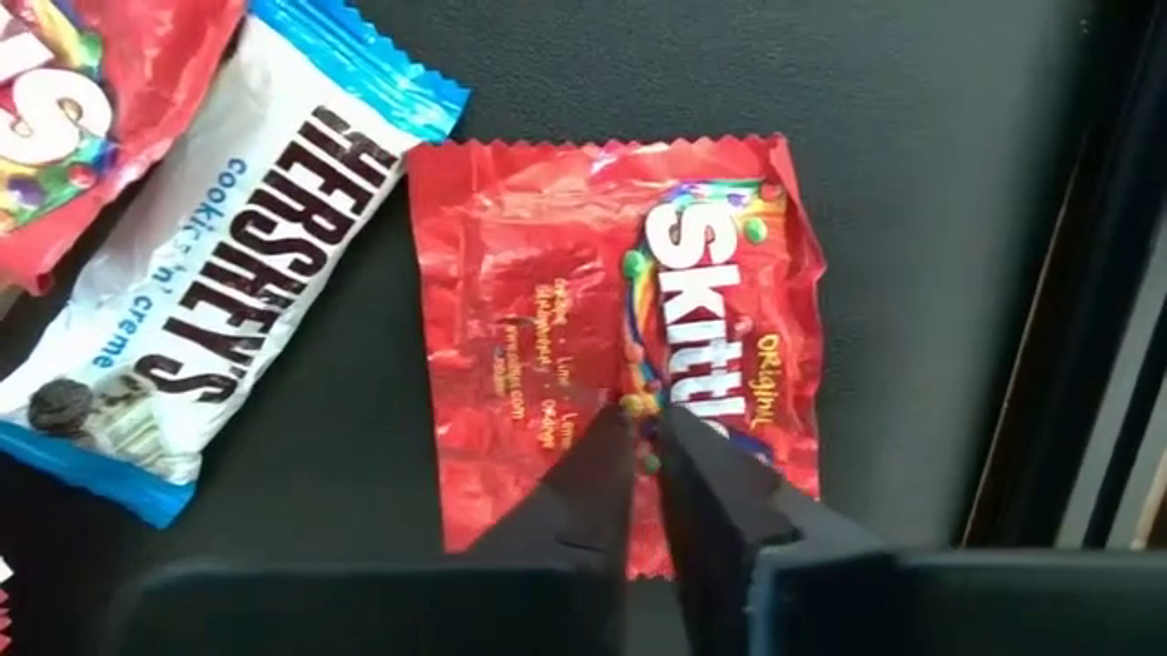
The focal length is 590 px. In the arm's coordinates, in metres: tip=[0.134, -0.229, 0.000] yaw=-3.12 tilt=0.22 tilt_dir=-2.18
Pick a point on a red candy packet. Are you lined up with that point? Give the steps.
Red candy packet: at (106, 62)
Spot straight below the gripper: (647, 420)
Error right in the picture ≈ -0.077 m
Error up in the picture ≈ 0.058 m
Picture right, in the arm's axes = (cos(yaw), sin(yaw)) = (cos(-3.12), sin(-3.12)) = (-1.000, -0.022)
Picture up, in the arm's axes = (-sin(yaw), cos(yaw)) = (0.022, -1.000)
Move = error right × picture right + error up × picture up = -0.077 × (-1.000, -0.022) + 0.058 × (0.022, -1.000) = (0.078, -0.056) m
Goal = tip + move = (0.134, -0.229) + (0.078, -0.056) = (0.212, -0.285) m
Distance to move = √(0.078² + (-0.056)²) = 0.096 m
Lined up (within 0.02 m)? 0.096 ≥ 0.02, so no
